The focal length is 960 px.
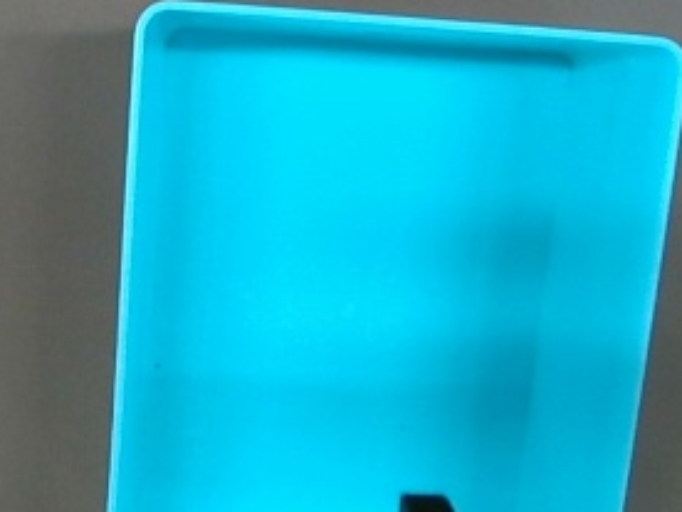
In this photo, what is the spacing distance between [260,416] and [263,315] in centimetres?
6.0

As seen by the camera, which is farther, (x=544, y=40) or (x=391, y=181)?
(x=391, y=181)

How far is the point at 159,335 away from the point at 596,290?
9.15 inches

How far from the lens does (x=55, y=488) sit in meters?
0.545

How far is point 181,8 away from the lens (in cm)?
39.4

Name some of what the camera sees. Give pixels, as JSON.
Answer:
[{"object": "bin", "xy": [406, 30]}]

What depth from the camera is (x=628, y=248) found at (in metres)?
0.489

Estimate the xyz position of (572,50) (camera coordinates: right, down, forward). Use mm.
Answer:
(120, -109, 522)

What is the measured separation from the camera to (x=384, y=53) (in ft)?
1.695

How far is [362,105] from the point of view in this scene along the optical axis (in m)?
0.522

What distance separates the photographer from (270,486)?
566 millimetres

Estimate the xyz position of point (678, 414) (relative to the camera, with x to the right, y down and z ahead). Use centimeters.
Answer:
(18.8, 8.8, 58.8)

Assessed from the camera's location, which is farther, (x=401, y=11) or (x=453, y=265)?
(x=453, y=265)

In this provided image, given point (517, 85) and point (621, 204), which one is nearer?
point (621, 204)

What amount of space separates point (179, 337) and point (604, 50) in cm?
27.0

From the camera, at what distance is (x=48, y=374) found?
52.9 cm

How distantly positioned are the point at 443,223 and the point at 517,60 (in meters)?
0.097

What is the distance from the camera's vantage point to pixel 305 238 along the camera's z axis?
0.534m
